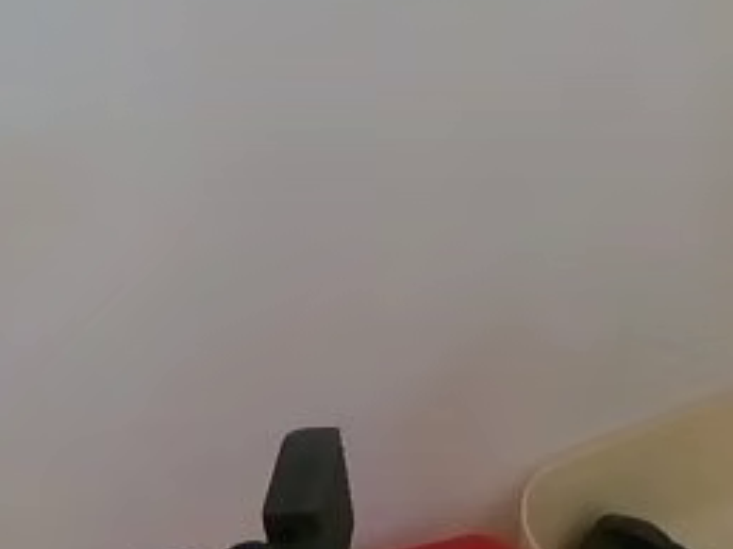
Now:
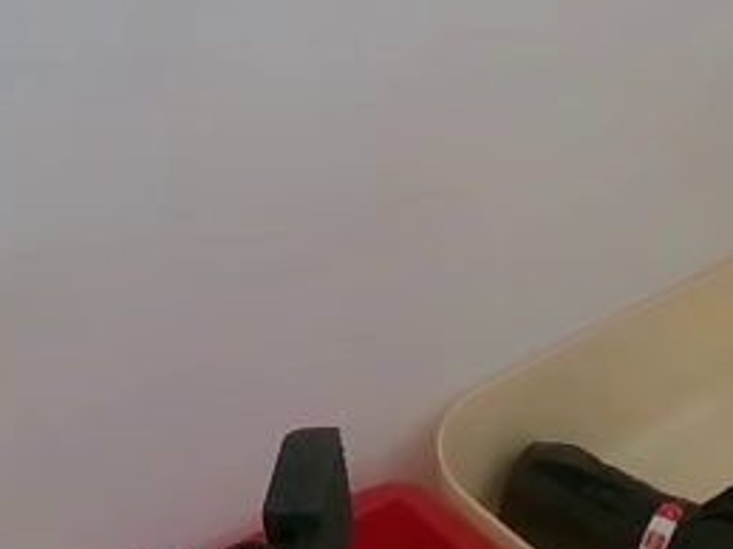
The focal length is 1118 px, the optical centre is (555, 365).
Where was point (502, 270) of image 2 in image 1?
[600, 354]
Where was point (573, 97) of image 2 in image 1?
[683, 207]
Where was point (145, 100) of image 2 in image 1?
[324, 184]
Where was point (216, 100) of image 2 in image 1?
[380, 188]
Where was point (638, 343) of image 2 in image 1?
[714, 434]
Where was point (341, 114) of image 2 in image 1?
[481, 207]
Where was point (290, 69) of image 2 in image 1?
[444, 166]
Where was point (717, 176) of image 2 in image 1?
out of view
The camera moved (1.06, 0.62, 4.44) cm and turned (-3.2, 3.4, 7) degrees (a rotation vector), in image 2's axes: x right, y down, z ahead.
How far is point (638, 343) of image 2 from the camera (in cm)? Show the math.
Same point in image 1: (714, 434)
Lens distortion: small
Corrected for the turn = (714, 434) rotated by (3.2, -3.4, -7) degrees = (650, 356)
Disparity in y = 356 - 343 = 13 px
Pixels from centre = 356 - 365 = -9 px
Depth = (focal length · move down - pixels from centre · move ahead) / disparity = (1118 · 0.62 - (-9) · 4.44) / 13 = (693.16 - (-39.96)) / 13 = 733.12 / 13 = 56.4 cm
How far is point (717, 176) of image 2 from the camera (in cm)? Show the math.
Same point in image 1: out of view, so can't triangulate
Depth by eye ≈ 57.8 cm
